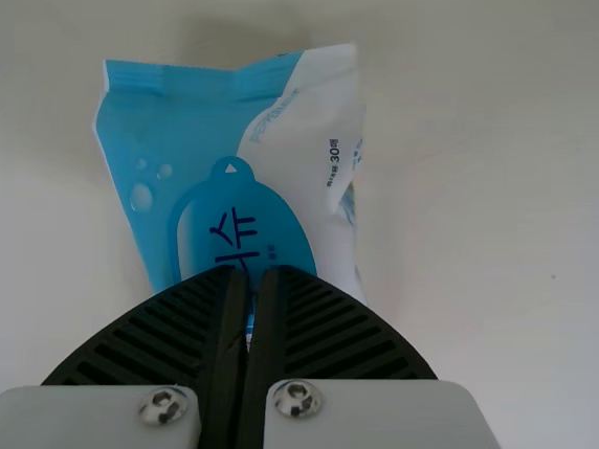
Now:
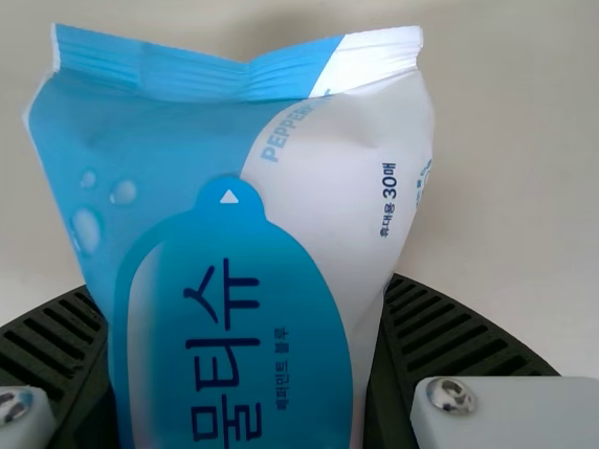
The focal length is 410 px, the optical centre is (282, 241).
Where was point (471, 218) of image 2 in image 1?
[406, 128]
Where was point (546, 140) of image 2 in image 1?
[476, 60]
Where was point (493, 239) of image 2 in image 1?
[422, 148]
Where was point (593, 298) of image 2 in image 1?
[495, 200]
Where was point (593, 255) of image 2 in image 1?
[500, 165]
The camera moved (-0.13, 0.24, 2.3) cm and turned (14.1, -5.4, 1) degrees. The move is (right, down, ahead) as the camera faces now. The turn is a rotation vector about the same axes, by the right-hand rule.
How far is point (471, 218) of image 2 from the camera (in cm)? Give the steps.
Same point in image 1: (406, 128)
Lens distortion: small
Corrected for the turn = (406, 128) rotated by (-14.1, 5.4, -1) degrees = (443, 227)
Disparity in x = 443 - 471 = -28 px
Pixels from centre = 443 - 282 = 161 px
Depth = (focal length * move right - pixels from centre * move ahead) / disparity = (410 * (-0.13) - 161 * 2.3) / (-28) = (-53.3 - 370.3) / (-28) = -423.6 / (-28) = 15.1 cm
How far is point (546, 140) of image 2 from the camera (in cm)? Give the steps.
Same point in image 1: (476, 60)
Lens distortion: small
Corrected for the turn = (476, 60) rotated by (-14.1, 5.4, -1) degrees = (506, 162)
Disparity in x = 506 - 546 = -40 px
Pixels from centre = 506 - 282 = 224 px
Depth = (focal length * move right - pixels from centre * move ahead) / disparity = (410 * (-0.13) - 224 * 2.3) / (-40) = (-53.3 - 515.2) / (-40) = -568.5 / (-40) = 14.2 cm
